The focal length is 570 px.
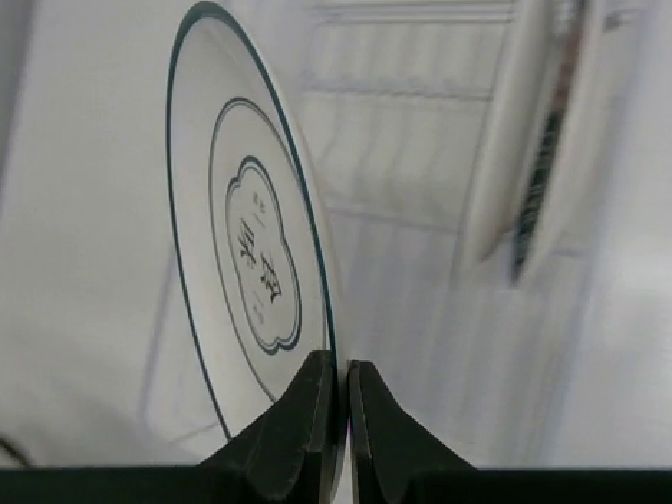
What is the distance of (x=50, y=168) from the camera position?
710 millimetres

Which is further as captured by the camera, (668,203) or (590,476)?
(668,203)

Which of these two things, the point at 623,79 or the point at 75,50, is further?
the point at 75,50

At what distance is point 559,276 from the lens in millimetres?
410

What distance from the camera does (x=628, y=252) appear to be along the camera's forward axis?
38.9cm

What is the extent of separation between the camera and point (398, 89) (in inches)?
19.35

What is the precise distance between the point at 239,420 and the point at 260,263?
6.3 centimetres

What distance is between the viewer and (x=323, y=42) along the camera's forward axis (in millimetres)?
535

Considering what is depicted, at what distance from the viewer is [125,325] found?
619mm

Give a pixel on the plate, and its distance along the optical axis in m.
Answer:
[244, 260], 0.201 m

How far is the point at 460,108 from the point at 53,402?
1.850 feet

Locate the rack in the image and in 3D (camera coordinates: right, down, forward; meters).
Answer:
(381, 124), at (0.039, -0.110, 0.496)

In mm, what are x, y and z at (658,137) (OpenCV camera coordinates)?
(224, -80, 389)

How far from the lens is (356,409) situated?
105 mm

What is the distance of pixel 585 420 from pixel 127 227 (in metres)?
0.498

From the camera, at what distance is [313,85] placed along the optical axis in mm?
535

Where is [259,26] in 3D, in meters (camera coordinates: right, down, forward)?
(-0.076, -0.223, 0.575)

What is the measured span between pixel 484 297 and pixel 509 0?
236mm
